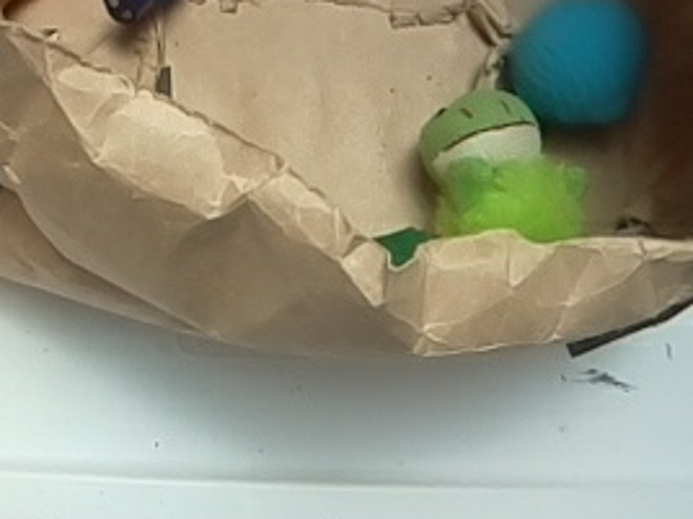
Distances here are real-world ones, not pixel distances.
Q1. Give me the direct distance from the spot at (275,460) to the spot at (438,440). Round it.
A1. 5 cm.

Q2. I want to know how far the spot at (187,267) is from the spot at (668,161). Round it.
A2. 18 cm.

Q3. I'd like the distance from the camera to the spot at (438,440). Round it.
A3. 30 cm.

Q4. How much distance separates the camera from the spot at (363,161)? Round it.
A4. 31 cm.

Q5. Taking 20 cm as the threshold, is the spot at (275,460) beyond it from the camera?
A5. Yes.

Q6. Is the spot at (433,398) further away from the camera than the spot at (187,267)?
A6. Yes.

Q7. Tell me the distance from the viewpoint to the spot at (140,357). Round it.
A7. 28 cm.

